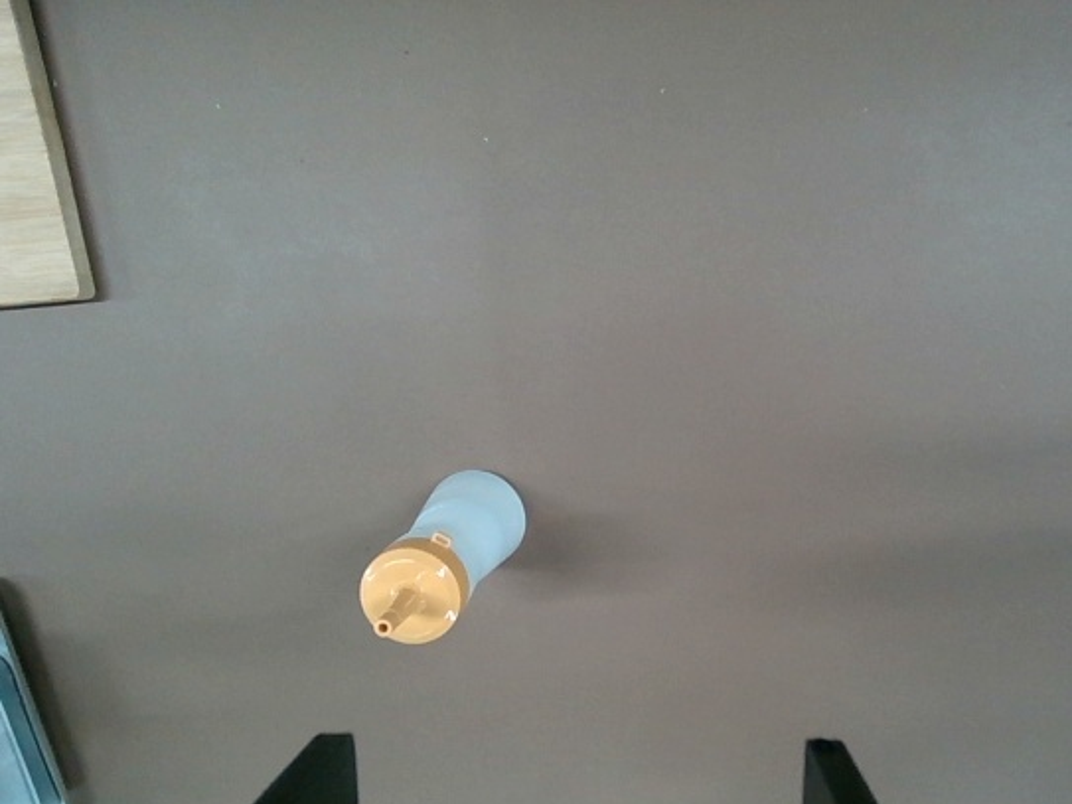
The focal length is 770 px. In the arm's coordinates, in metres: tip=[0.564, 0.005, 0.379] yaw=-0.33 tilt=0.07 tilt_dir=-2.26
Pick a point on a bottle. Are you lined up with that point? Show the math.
Bottle: at (445, 563)
Where the gripper would land: (630, 462)
Error right in the image ~ -0.092 m
Error up in the image ~ -0.026 m
Image right, in the arm's axes = (cos(yaw), sin(yaw)) = (cos(-0.33), sin(-0.33)) = (0.946, -0.324)
Image up, in the arm's axes = (-sin(yaw), cos(yaw)) = (0.324, 0.946)
Move = error right * image right + error up * image up = -0.092 * (0.946, -0.324) + (-0.026) * (0.324, 0.946) = (-0.095, 0.005) m
Goal = tip + move = (0.564, 0.005) + (-0.095, 0.005) = (0.469, 0.010) m
Length of the move = sqrt((-0.095)**2 + 0.005**2) = 0.095 m
Lined up (within 0.02 m)? 0.095 >= 0.02, so no
